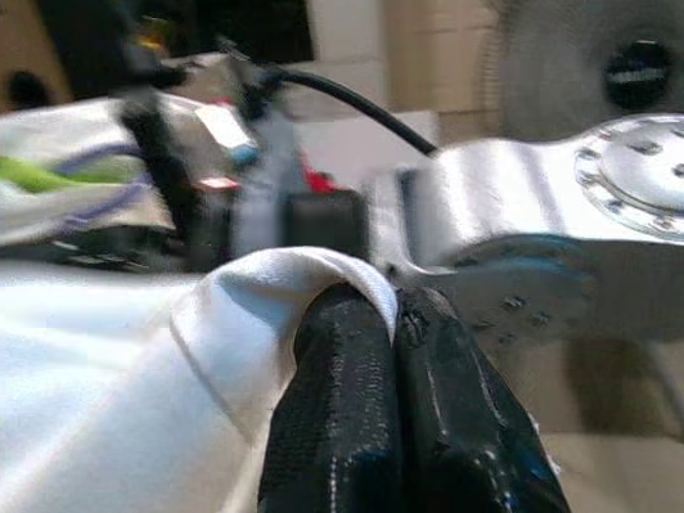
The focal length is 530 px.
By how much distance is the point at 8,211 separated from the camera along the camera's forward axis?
1.075ft

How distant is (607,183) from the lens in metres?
0.14

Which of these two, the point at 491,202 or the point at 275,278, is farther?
the point at 491,202

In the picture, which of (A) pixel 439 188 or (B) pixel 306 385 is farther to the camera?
(A) pixel 439 188

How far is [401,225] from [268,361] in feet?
0.24

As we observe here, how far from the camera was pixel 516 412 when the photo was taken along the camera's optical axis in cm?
6.3

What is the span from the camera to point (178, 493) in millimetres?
83

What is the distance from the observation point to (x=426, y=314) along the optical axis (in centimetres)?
7.7

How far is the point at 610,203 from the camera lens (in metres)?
0.14

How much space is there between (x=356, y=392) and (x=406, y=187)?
104 mm

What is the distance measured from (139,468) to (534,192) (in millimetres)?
115

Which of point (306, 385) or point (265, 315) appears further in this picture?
point (265, 315)

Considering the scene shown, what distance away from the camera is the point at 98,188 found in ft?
1.18

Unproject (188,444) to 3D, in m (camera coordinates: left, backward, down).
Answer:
(0.026, -0.087, 0.032)

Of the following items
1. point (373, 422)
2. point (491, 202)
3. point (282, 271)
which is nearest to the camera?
point (373, 422)

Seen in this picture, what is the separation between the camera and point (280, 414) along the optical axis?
65mm

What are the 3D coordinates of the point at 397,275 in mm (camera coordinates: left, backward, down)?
(-15, -138, 5)

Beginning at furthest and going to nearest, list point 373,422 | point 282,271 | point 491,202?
point 491,202 → point 282,271 → point 373,422

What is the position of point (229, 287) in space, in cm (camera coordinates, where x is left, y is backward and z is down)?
(2.0, -9.4, 0.6)

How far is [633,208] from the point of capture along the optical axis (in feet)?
0.45

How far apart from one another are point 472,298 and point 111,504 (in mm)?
99
